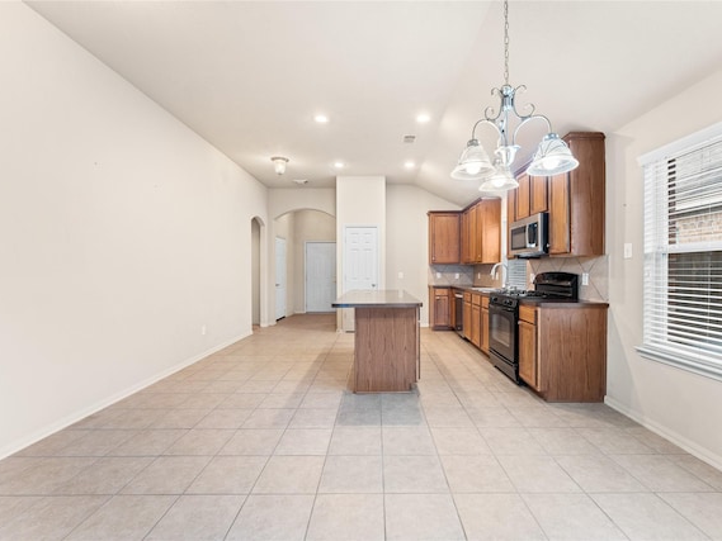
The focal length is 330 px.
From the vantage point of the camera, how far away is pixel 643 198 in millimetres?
2462

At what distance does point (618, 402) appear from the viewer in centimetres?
272

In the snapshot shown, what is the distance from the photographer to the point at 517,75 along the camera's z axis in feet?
8.71

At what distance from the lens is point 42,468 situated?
211 cm

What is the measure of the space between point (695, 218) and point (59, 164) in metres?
4.57

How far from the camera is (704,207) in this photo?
205 cm

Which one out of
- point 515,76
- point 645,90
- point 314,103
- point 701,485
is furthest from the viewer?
point 314,103

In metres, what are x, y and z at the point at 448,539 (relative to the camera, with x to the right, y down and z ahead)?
(0.39, 1.19, 1.45)

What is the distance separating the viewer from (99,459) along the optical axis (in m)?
2.20

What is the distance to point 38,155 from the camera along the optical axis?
2488 millimetres

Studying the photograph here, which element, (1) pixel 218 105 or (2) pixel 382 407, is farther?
(1) pixel 218 105

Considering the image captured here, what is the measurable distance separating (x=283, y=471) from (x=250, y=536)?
481 millimetres

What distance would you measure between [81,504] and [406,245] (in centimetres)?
599

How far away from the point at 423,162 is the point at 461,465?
4.67 m

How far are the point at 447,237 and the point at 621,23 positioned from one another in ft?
15.6

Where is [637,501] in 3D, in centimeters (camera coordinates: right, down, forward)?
(142, 118, 164)

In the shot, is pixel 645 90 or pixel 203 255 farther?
pixel 203 255

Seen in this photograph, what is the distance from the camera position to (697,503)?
1.61m

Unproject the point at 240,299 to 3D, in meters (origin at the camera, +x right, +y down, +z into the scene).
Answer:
(-2.05, 0.50, 5.85)

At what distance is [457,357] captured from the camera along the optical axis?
4482 mm

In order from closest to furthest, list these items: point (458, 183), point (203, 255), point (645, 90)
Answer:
1. point (645, 90)
2. point (203, 255)
3. point (458, 183)

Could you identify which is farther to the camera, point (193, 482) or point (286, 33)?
point (286, 33)

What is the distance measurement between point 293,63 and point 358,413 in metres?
3.03
